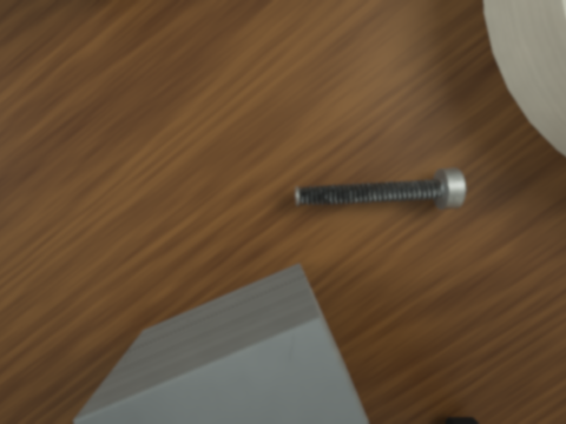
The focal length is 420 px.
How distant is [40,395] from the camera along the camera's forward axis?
0.106 metres

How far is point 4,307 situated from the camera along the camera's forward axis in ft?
0.340

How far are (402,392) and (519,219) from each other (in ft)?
0.169

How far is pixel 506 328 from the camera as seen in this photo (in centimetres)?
11.0

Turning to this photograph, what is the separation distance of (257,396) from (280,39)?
0.078 meters

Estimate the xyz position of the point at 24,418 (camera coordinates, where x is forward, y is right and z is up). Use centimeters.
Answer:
(10.7, -6.8, -5.5)

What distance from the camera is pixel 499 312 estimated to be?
109 mm

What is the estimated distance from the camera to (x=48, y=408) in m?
0.107

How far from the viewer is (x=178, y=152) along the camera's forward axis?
0.102m

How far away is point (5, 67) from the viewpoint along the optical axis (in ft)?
0.323

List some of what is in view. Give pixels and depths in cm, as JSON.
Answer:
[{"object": "bolt", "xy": [438, 189], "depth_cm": 9.9}, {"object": "block", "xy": [234, 364], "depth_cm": 6.6}]

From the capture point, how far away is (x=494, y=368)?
110 millimetres

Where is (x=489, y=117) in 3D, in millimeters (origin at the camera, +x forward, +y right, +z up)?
(105, 49, 23)
